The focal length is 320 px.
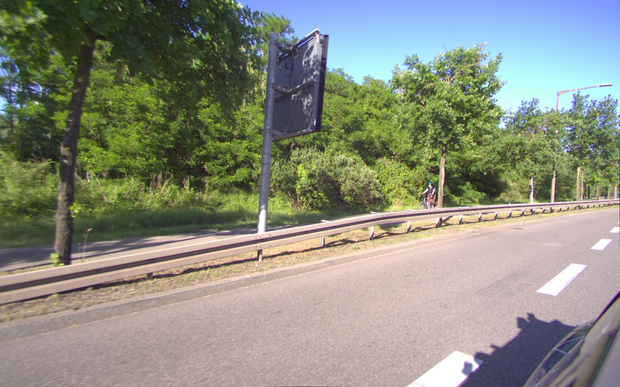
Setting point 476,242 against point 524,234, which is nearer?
point 476,242

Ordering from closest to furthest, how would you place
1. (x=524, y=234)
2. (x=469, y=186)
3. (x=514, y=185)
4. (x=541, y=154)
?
(x=524, y=234) < (x=541, y=154) < (x=469, y=186) < (x=514, y=185)

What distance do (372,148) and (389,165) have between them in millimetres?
3139

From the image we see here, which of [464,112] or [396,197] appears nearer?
[464,112]

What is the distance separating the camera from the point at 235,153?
15.4 meters

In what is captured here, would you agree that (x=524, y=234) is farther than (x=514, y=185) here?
No

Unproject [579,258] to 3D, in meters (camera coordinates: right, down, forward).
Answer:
(6.19, 1.50, 7.25)

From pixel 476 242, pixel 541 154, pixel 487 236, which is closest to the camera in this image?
pixel 476 242

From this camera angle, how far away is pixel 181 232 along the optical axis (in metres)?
9.03

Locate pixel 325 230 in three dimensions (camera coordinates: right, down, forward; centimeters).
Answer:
(44, 87, 718)

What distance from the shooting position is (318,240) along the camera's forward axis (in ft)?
26.9

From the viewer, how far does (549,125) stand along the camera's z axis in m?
20.2

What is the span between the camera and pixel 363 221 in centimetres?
818

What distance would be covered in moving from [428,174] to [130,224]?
19.9 metres

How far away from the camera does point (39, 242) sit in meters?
7.24

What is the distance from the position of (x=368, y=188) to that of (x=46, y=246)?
1404 cm

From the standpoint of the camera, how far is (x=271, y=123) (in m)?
7.61

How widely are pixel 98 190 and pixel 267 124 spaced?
30.0ft

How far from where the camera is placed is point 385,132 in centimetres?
2236

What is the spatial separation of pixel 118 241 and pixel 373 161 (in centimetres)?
2226

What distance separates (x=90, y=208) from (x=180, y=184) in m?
4.47

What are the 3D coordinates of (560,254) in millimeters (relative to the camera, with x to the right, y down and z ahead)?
(6104, 1497, 7681)

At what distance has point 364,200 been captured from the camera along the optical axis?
58.3 feet
